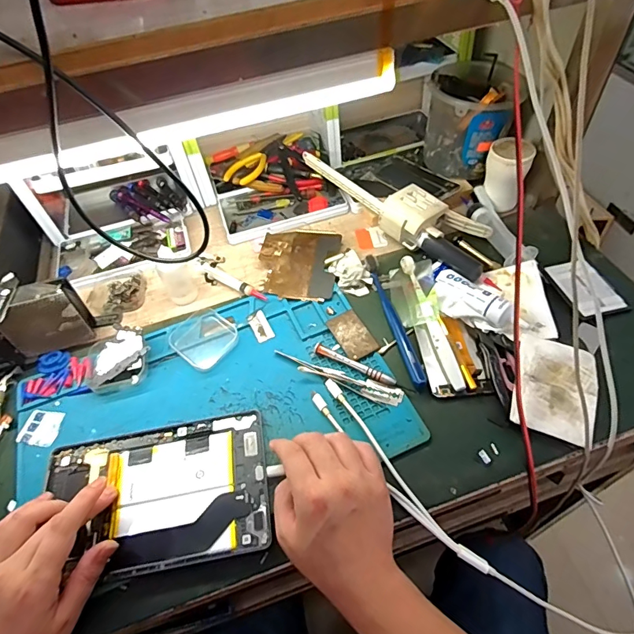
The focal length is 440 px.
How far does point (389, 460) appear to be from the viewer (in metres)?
0.402

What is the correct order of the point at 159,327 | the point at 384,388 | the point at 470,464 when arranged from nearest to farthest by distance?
the point at 470,464 → the point at 384,388 → the point at 159,327

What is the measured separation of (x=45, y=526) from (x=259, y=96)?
391mm

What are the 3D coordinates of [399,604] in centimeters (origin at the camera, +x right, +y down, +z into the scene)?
(6.1, 21.4, 32.6)

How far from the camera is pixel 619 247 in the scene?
1.226 m

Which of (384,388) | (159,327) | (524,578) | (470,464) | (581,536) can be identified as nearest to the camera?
(470,464)

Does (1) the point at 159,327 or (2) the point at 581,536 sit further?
(2) the point at 581,536

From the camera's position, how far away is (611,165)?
1.191 meters

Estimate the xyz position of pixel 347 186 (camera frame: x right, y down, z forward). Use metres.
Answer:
(0.042, -0.181, 0.608)

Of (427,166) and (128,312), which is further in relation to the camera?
(427,166)

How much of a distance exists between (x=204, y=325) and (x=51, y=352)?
176 mm

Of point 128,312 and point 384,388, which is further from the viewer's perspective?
point 128,312

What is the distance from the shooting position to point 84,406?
1.532ft

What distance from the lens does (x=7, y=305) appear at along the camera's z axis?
447 mm

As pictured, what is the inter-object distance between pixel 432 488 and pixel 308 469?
0.119 meters

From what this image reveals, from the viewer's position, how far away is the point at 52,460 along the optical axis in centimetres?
42.6

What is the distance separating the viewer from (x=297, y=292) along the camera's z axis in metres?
0.535

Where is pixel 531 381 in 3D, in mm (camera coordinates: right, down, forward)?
(211, 63, 430)

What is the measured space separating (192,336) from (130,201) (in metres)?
0.279

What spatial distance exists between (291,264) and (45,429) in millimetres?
326

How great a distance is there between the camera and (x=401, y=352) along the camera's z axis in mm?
475

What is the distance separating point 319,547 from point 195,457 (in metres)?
0.154

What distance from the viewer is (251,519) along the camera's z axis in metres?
0.379
